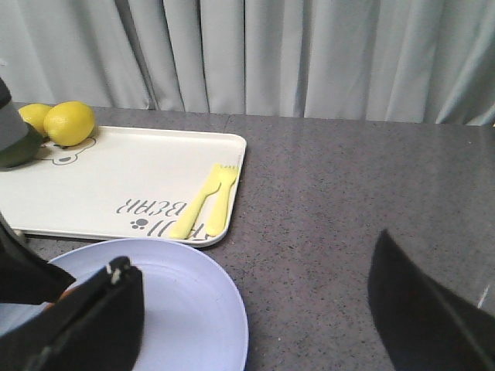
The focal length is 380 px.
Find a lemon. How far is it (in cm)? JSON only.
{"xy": [69, 121], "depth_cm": 57.3}
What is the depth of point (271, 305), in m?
0.363
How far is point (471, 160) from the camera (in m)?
0.591
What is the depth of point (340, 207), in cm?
49.0
